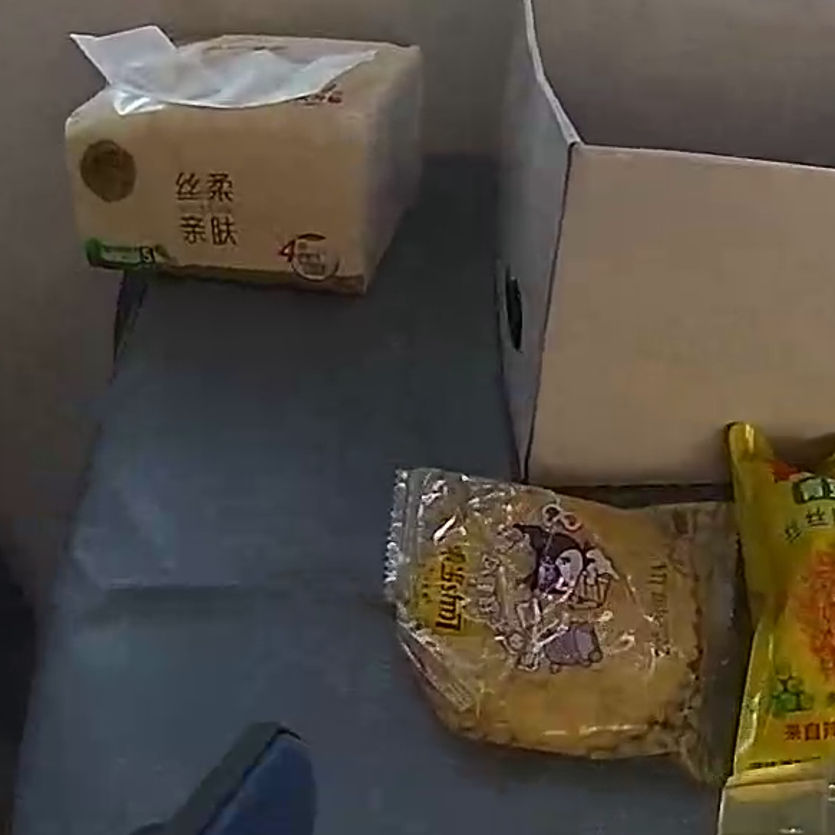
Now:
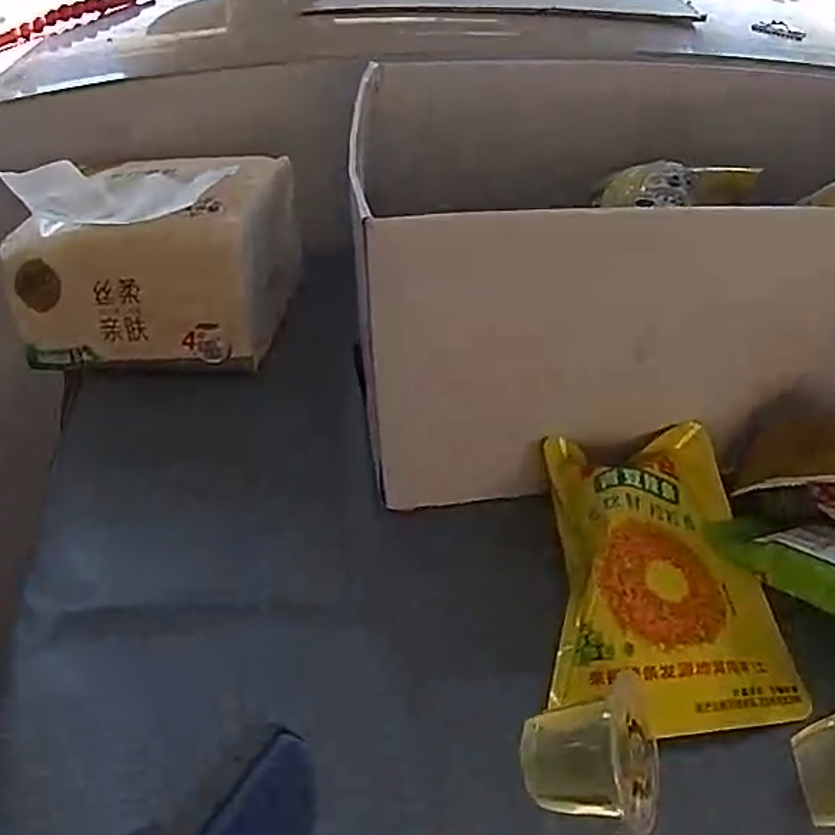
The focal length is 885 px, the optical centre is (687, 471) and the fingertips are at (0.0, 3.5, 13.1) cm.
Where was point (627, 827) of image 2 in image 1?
out of view
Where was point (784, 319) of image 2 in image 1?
out of view
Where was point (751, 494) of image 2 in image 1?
out of view
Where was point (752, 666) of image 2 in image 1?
out of view
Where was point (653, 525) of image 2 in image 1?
out of view
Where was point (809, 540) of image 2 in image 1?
out of view
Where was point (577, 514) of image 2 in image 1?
[766, 522]
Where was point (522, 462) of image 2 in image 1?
[697, 447]
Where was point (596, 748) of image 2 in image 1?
[805, 833]
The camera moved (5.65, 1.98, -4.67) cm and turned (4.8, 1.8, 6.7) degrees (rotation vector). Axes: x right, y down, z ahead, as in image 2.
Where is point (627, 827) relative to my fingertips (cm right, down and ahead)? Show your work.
Same point in image 1: out of view, so can't triangulate
Estimated depth: about 22.9 cm
Right of the camera: about -1.6 cm
Down from the camera: about 9.8 cm
Offset = (right, down, depth) - fingertips = (-1.6, 9.8, 22.9) - (0.0, 3.5, 13.1) = (-1.6, 6.3, 9.8) cm
Between the fingers? no
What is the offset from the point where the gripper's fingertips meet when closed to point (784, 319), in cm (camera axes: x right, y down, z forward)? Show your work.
Same point in image 1: out of view, so can't triangulate
Estimated depth: about 32.8 cm
Right of the camera = (x - centre x) * depth / focal length = (784 - 687) * 32.8 / 885 = 3.6 cm
Down from the camera = (y - centre y) * depth / focal length = (319 - 471) * 32.8 / 885 = -5.6 cm
Offset = (right, down, depth) - fingertips = (3.6, -5.6, 32.8) - (0.0, 3.5, 13.1) = (3.6, -9.1, 19.7) cm
Between the fingers? no
